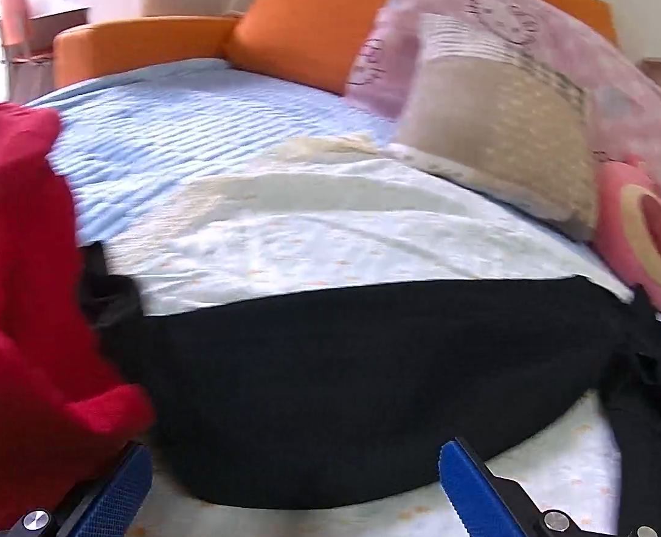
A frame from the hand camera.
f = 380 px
how far the spot at x=315, y=337 from the spot at x=211, y=349
[cm] Leave out the unit.
6.9
is the spot at x=312, y=134 behind the spot at x=315, y=337 depth-wise
Yes.
Range to the spot at x=441, y=209, in cm? Leave out the unit.
44.6
Checking: how far is the spot at x=406, y=173 from my camera right now, in cm? Leave out the unit.
50.6
The spot at x=348, y=469 and the spot at x=304, y=307: which one is nearer to the camera?
spot at x=348, y=469
The spot at x=211, y=349 is how far from the camera, in cm? Leave out the unit.
21.6
How far is it from the spot at x=312, y=134 over to the spot at x=348, y=469, in cm? Leave out the unit.
46.6
